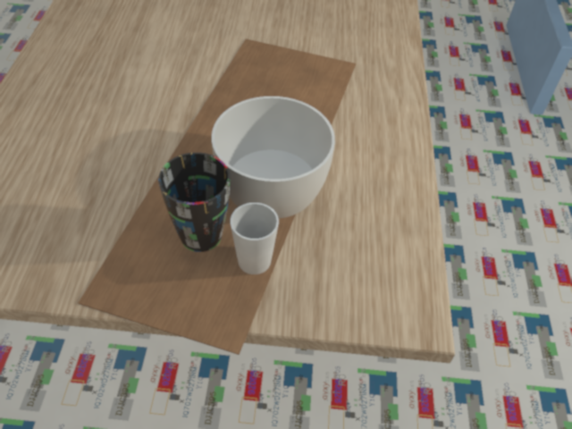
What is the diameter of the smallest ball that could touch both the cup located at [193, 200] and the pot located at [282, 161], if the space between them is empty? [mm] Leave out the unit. 13
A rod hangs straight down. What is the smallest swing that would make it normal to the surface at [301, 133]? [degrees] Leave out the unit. 80
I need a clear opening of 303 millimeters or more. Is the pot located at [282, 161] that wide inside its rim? nope
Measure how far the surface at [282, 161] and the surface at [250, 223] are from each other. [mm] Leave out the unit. 168
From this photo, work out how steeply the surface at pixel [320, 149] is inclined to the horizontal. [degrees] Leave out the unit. 80
